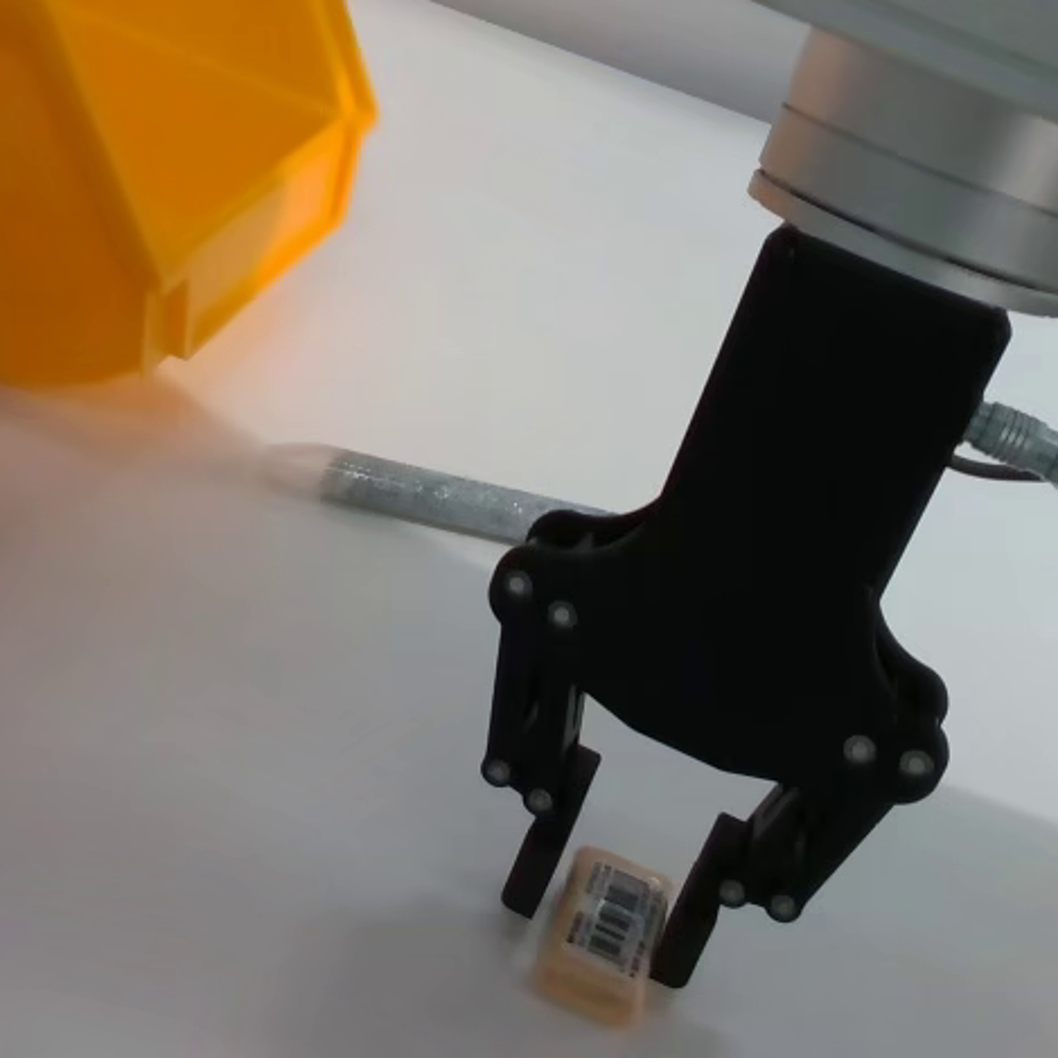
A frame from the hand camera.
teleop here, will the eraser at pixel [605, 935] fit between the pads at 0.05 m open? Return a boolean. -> True
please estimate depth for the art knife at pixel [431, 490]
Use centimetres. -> 37.7 cm.
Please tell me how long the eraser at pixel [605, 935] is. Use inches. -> 1.3 in.
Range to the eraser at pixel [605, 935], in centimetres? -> 28.3 cm.
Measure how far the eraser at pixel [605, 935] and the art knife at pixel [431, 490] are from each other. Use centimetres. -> 14.1 cm.
